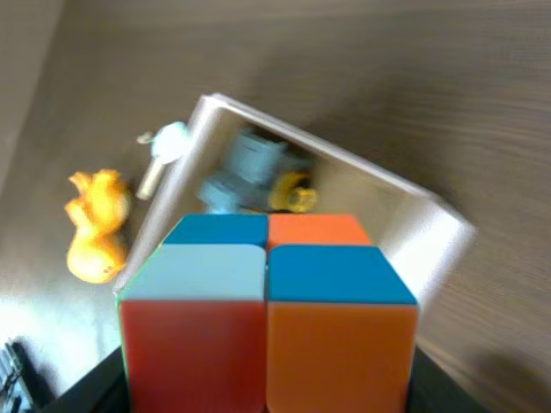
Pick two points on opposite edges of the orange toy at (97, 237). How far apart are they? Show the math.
Actual span: about 14.4 cm
Edge pixels: (97, 172), (97, 282)
Span in the image = 282 - 172 = 110 px
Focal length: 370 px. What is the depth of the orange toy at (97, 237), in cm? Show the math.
Distance = focal length * actual span / span in the image = 370 * 14.4 / 110 = 48.4 cm
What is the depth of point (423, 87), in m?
0.290
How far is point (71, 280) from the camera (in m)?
0.585
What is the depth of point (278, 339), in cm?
6.5
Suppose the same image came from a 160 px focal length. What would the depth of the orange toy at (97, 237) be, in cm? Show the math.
Distance = focal length * actual span / span in the image = 160 * 14.4 / 110 = 20.9 cm
